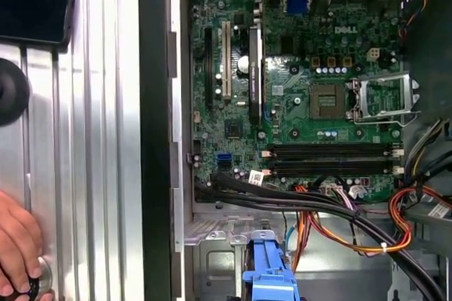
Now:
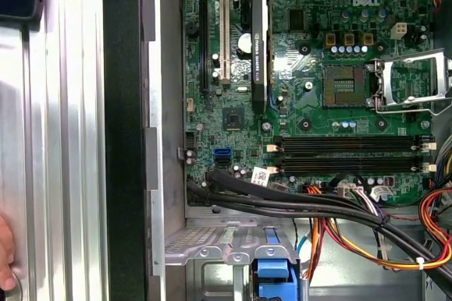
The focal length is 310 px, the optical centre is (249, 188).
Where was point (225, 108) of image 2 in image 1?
[226, 120]
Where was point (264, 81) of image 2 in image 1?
[259, 100]
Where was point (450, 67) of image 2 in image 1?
[413, 87]
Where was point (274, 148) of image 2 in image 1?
[268, 154]
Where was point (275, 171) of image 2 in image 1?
[269, 173]
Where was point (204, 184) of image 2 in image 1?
[209, 184]
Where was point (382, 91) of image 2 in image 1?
[359, 106]
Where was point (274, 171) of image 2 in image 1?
[268, 173]
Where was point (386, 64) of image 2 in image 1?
[363, 82]
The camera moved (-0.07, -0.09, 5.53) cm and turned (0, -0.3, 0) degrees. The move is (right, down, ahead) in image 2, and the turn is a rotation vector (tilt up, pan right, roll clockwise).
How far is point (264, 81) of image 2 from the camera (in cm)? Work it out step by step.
Same point in image 1: (259, 100)
Lens distortion: small
Without the rotation = (259, 100) rotated by (0, 0.3, 0) degrees = (261, 100)
Parallax in y = 100 - 81 = 19 px
Pixels from centre = 100 - 188 = -88 px
Depth = (focal length · move down - pixels from centre · move ahead) / parallax = (310 · (-0.09) - (-88) · 5.53) / 19 = (-27.9 - (-486.64)) / 19 = 458.74 / 19 = 24.1 cm
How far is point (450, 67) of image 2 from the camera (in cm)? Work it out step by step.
Same point in image 1: (413, 87)
Lens distortion: small
Without the rotation = (413, 87) rotated by (0, 0.3, 0) degrees = (415, 87)
Parallax in x = 415 - 450 = -35 px
Pixels from centre = 415 - 249 = 166 px
Depth = (focal length · move right - pixels from centre · move ahead) / parallax = (310 · (-0.07) - 166 · 5.53) / (-35) = (-21.7 - 917.98) / (-35) = -939.68 / (-35) = 26.8 cm
